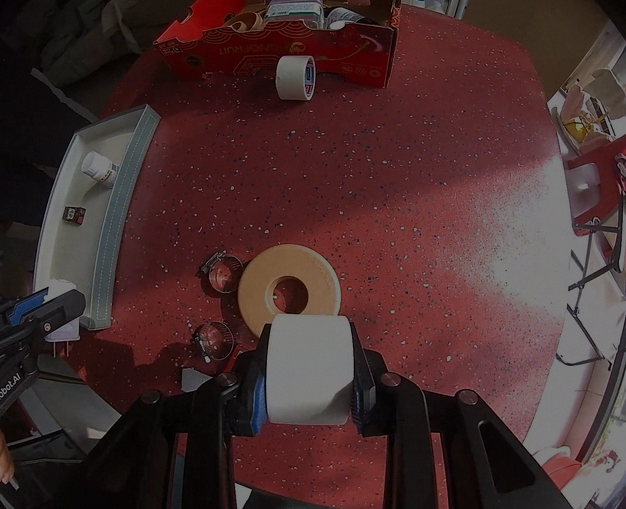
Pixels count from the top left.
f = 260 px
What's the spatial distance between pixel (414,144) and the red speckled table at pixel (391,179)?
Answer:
5.2 centimetres
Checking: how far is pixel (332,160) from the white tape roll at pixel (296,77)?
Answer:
9.2 centimetres
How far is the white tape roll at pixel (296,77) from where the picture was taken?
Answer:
20.8 centimetres
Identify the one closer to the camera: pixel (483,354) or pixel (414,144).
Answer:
pixel (483,354)
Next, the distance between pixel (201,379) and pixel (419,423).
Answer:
21.7 centimetres
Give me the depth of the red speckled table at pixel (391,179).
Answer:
22.6 centimetres
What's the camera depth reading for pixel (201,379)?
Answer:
20.6 centimetres
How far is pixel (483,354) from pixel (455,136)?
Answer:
22.3 centimetres
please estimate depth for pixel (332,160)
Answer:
23.5 centimetres
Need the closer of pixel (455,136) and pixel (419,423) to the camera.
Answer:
pixel (419,423)
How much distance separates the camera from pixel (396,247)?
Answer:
21.6 centimetres
